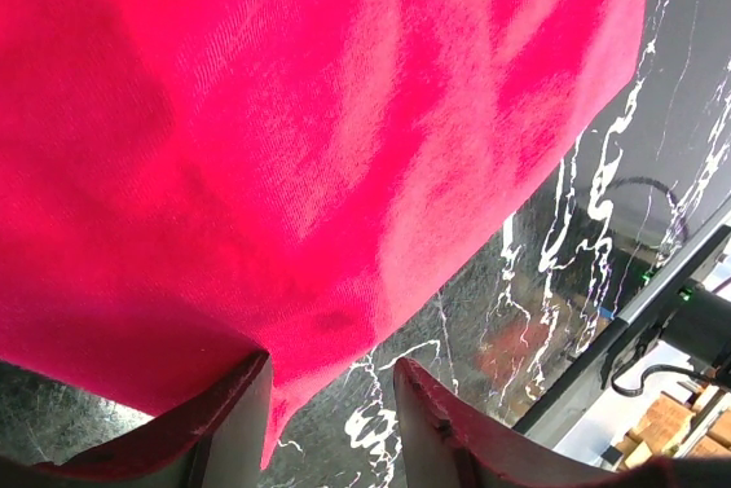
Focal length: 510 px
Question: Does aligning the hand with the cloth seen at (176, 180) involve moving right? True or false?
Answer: false

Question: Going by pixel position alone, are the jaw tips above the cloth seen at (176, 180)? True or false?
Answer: false

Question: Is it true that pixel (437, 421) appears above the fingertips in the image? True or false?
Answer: false

